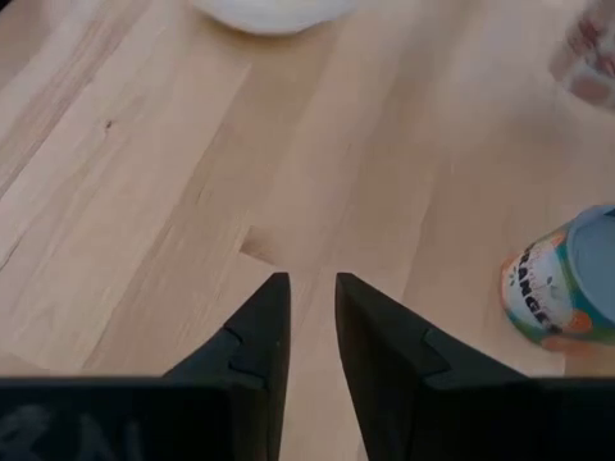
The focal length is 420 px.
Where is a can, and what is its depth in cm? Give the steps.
Location: (592, 283)
Endpoints: (592, 209), (592, 341)
Apparent span = 341 − 209 = 132 px
Physical span ≈ 6.2 cm
Depth = focal length × physical span / apparent span = 420 × 6.2 / 132 = 19.7 cm
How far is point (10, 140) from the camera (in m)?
0.25
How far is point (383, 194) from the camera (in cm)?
25.8
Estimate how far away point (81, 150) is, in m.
0.26
